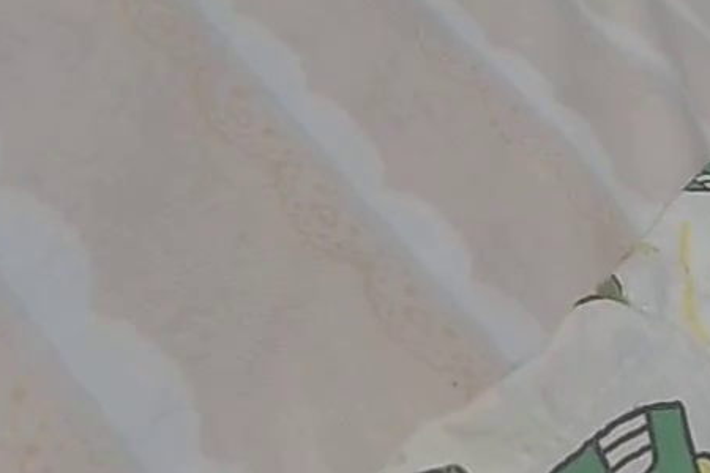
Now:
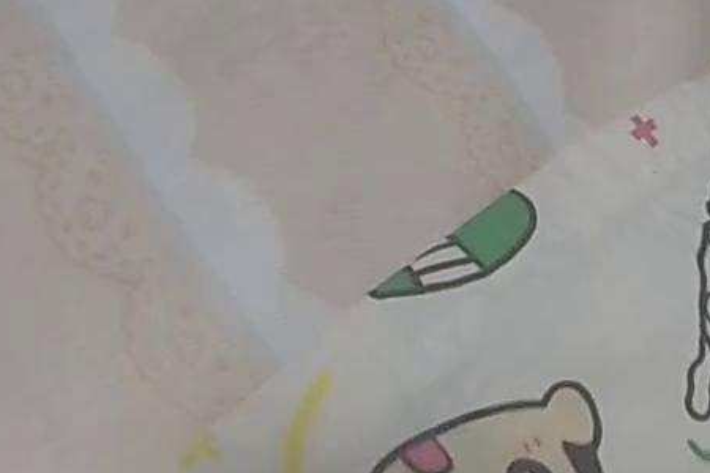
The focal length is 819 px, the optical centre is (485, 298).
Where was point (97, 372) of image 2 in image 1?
[359, 330]
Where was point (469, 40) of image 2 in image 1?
[547, 126]
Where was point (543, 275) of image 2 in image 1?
[650, 278]
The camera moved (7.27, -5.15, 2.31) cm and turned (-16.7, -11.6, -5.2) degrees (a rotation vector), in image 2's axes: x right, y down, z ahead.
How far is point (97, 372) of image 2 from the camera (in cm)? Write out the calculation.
Same point in image 1: (359, 330)
Lens distortion: too large to triangulate
Estimated depth ≈ 12.7 cm
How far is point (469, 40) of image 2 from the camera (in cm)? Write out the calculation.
Same point in image 1: (547, 126)
Lens distortion: too large to triangulate
Estimated depth ≈ 17.6 cm
